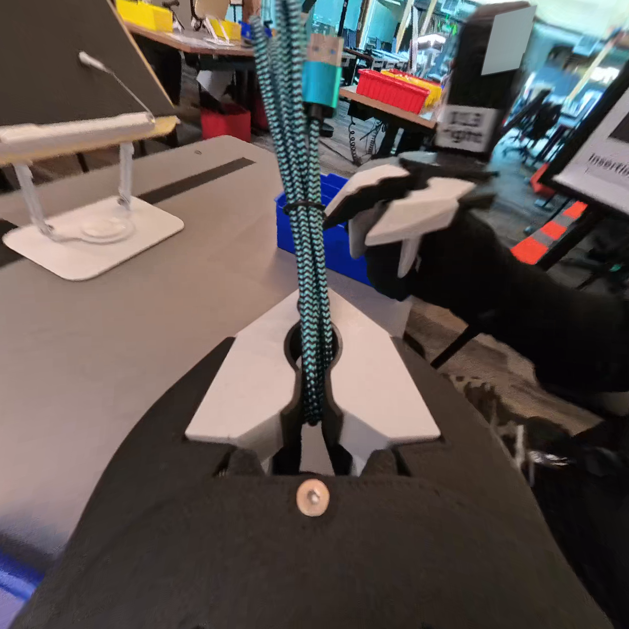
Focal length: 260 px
For pixel [507, 384] versus pixel [101, 445], the deeper object is pixel [507, 384].
Pixel [134, 187] has a depth from the camera of 58.6 centimetres.
Relative to the camera, pixel [155, 218] sits at a depth of 52.1 centimetres.
The image puts pixel [252, 372] at a depth of 8.1 centimetres.
Of pixel [25, 346] and pixel [485, 123], the one sitting further away is pixel [25, 346].
